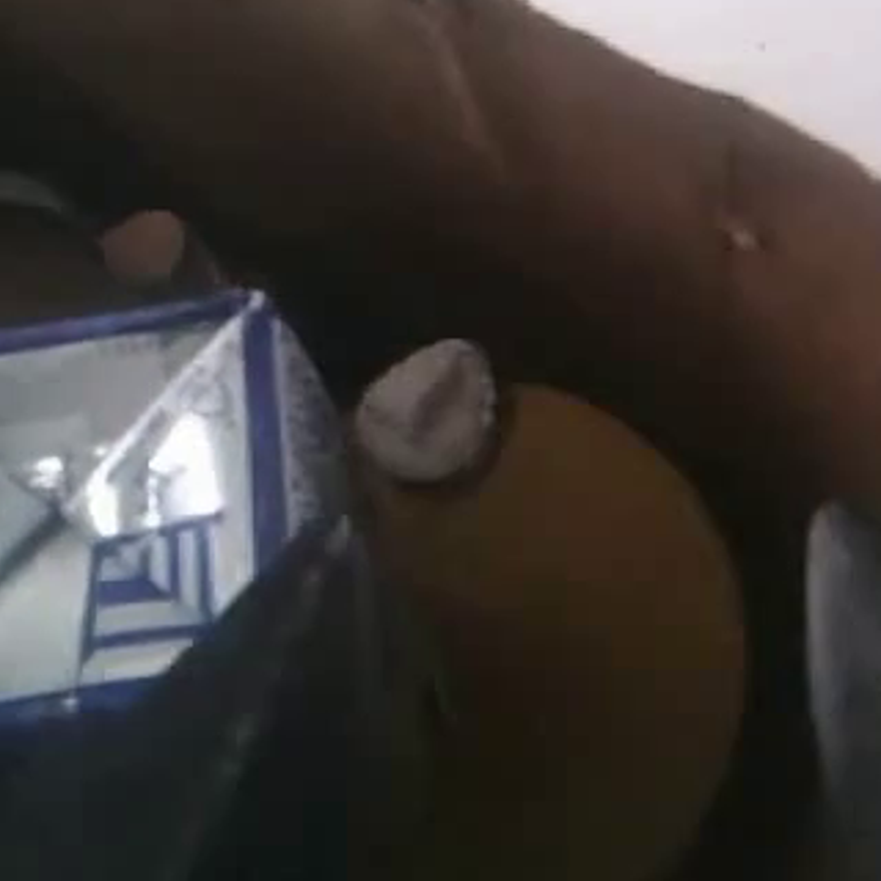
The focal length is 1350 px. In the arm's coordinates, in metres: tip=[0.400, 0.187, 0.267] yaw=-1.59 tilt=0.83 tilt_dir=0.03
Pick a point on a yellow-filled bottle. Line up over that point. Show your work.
Yellow-filled bottle: pixel (568, 678)
Spot straight below the gripper: (588, 771)
Error right in the image ≈ -0.003 m
Error up in the image ≈ 0.013 m
Image right, in the arm's axes = (cos(yaw), sin(yaw)) = (cos(-1.59), sin(-1.59)) = (-0.019, -1.000)
Image up, in the arm's axes = (-sin(yaw), cos(yaw)) = (1.000, -0.019)
Move = error right × image right + error up × image up = -0.003 × (-0.019, -1.000) + 0.013 × (1.000, -0.019) = (0.013, 0.003) m
Target = tip + move = (0.400, 0.187) + (0.013, 0.003) = (0.413, 0.190) m
Distance to move = √(0.013² + 0.003²) = 0.013 m
Lined up already (within 0.02 m)? 0.013 < 0.02, so yes
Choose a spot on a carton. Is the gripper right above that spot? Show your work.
Carton: pixel (48, 513)
Spot straight below the gripper: (588, 771)
Error right in the image ≈ -0.050 m
Error up in the image ≈ 0.012 m
Image right, in the arm's axes = (cos(yaw), sin(yaw)) = (cos(-1.59), sin(-1.59)) = (-0.019, -1.000)
Image up, in the arm's axes = (-sin(yaw), cos(yaw)) = (1.000, -0.019)
Move = error right × image right + error up × image up = -0.050 × (-0.019, -1.000) + 0.012 × (1.000, -0.019) = (0.013, 0.050) m
Target = tip + move = (0.400, 0.187) + (0.013, 0.050) = (0.413, 0.237) m
Distance to move = √(0.013² + 0.050²) = 0.052 m
Lined up (within 0.02 m)? 0.052 ≥ 0.02, so no
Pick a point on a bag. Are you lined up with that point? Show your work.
Bag: pixel (240, 42)
Spot straight below the gripper: (588, 771)
Error right in the image ≈ -0.047 m
Error up in the image ≈ 0.085 m
Image right, in the arm's axes = (cos(yaw), sin(yaw)) = (cos(-1.59), sin(-1.59)) = (-0.019, -1.000)
Image up, in the arm's axes = (-sin(yaw), cos(yaw)) = (1.000, -0.019)
Move = error right × image right + error up × image up = -0.047 × (-0.019, -1.000) + 0.085 × (1.000, -0.019) = (0.086, 0.045) m
Target = tip + move = (0.400, 0.187) + (0.086, 0.045) = (0.486, 0.232) m
Distance to move = √(0.086² + 0.045²) = 0.097 m
Lined up (within 0.02 m)? 0.097 ≥ 0.02, so no
